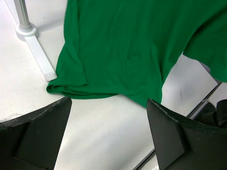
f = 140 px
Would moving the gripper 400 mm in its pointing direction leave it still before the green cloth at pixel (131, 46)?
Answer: nope
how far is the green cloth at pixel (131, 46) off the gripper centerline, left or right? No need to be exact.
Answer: right: 57 mm
